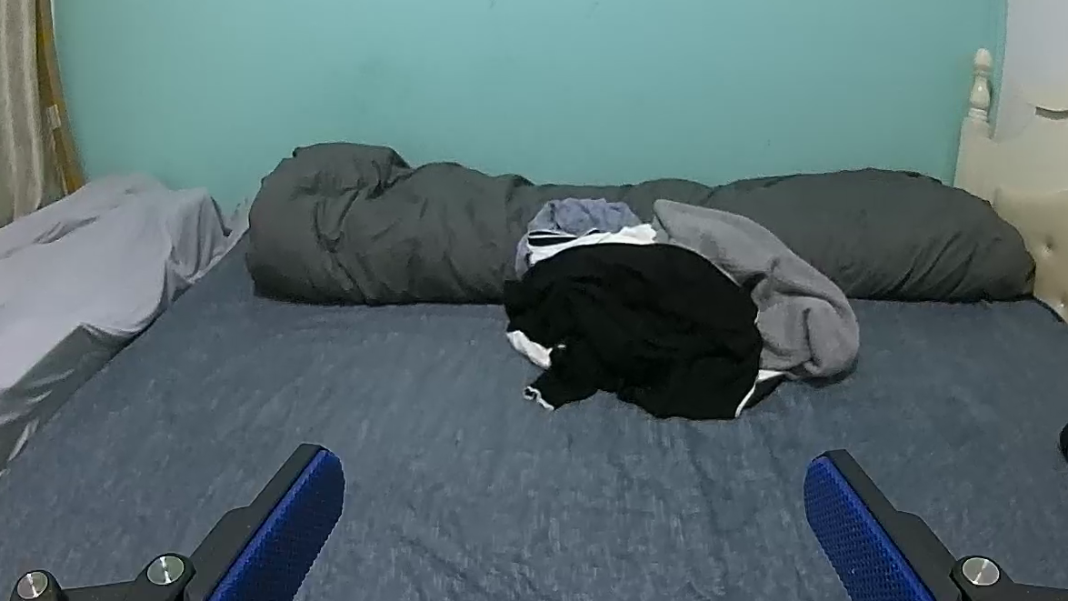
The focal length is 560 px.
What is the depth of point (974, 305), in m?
1.044
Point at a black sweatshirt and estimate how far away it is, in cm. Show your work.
Location: (649, 325)
Opposite edges: (510, 328), (758, 332)
Size in the image = √((758 - 510)² + (332 - 328)²) = 248 px
True size ≈ 40.9 cm
Distance = focal length · true size / size in the image = 560 · 40.9 / 248 = 92.4 cm
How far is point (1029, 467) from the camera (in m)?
0.608
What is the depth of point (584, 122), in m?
1.319
